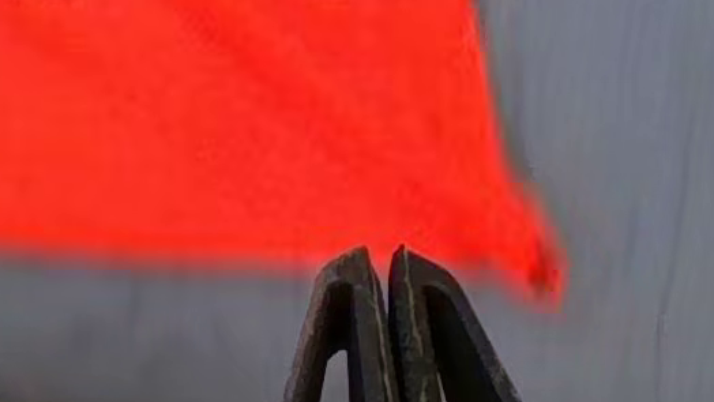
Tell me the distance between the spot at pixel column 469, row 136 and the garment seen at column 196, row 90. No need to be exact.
about 0.12 m
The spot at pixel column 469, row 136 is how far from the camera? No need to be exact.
about 0.39 m
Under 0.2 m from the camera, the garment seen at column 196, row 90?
nope
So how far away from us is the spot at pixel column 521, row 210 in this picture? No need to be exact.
about 0.37 m
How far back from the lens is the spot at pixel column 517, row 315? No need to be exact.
about 0.37 m
